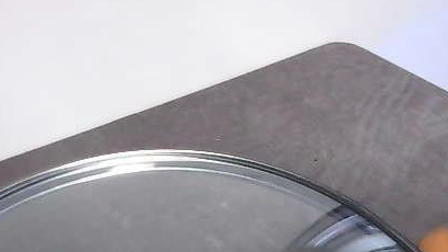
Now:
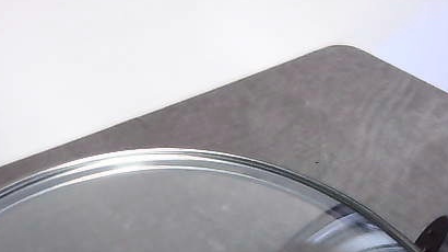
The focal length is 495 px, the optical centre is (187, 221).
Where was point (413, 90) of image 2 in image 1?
[412, 88]
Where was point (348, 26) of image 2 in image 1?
[348, 24]
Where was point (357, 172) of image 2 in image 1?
[356, 170]
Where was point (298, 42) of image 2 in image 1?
[298, 39]
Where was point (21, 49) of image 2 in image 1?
[20, 44]
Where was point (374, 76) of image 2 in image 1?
[373, 73]
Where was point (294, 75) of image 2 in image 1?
[294, 72]
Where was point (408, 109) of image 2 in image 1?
[407, 107]
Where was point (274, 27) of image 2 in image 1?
[274, 24]
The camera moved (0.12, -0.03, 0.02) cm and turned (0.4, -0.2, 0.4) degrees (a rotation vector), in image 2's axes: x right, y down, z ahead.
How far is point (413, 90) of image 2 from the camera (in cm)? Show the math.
Match in image 1: (412, 88)
Lens distortion: small
With the camera's turn undone = (412, 88) rotated by (-0.4, 0.2, -0.4) degrees = (413, 90)
Disparity in x = 413 − 413 = 0 px, too small to triangulate
Depth ≈ 98.7 cm
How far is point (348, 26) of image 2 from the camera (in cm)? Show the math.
Match in image 1: (348, 24)
Lens distortion: small
With the camera's turn undone = (348, 24) rotated by (-0.4, 0.2, -0.4) degrees = (348, 27)
Disparity in y = 27 − 26 = 1 px, too small to triangulate
Depth ≈ 113.9 cm
